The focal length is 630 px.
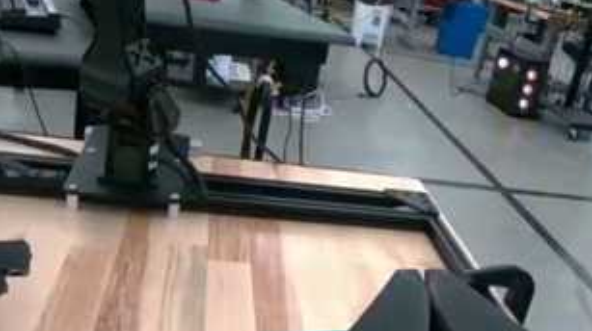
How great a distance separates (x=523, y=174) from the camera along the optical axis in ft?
11.55

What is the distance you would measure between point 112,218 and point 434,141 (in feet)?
10.99

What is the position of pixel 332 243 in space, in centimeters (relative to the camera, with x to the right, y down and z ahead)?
(4.4, 9.0, 72.0)

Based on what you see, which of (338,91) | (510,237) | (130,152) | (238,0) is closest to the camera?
(130,152)

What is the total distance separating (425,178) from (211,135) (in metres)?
1.11

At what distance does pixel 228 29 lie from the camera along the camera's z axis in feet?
3.82

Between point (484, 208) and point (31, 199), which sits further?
point (484, 208)

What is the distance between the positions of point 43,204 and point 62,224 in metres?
0.04

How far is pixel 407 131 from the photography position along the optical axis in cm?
393.6

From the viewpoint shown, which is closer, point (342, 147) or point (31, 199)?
point (31, 199)

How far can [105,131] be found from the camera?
2.744 feet

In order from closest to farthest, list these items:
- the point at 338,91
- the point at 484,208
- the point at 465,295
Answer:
the point at 465,295
the point at 484,208
the point at 338,91

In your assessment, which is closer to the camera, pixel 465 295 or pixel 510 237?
pixel 465 295

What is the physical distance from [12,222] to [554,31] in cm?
472.3

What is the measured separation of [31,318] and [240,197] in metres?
0.29

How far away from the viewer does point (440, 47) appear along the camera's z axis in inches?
235.14

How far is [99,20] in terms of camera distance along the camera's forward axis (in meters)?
0.64

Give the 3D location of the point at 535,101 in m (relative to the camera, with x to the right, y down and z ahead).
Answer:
(1.824, -0.493, 4.618)

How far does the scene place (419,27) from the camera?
6.11 meters

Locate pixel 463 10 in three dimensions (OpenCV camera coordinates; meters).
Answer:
(1.557, -1.432, 5.693)

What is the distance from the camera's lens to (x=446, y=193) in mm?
3121

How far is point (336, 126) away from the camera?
3.82m

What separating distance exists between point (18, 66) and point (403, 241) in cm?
62.5
